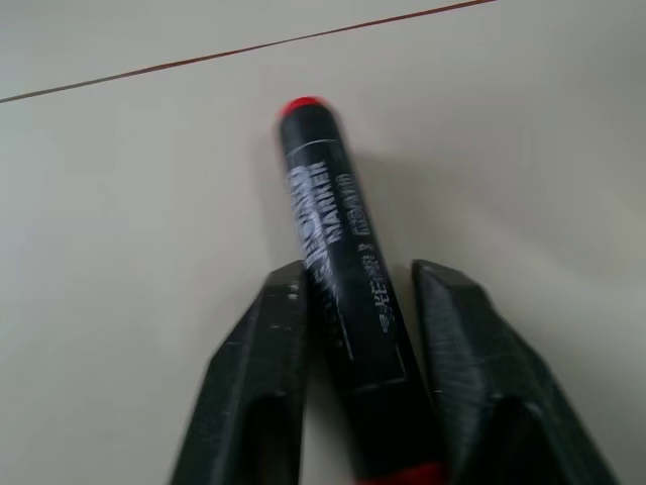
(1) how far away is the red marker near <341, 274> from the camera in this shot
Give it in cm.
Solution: 8.6
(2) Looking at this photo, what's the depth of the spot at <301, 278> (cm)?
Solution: 8.4
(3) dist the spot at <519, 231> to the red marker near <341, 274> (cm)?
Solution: 5.5
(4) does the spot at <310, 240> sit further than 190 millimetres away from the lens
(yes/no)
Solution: no
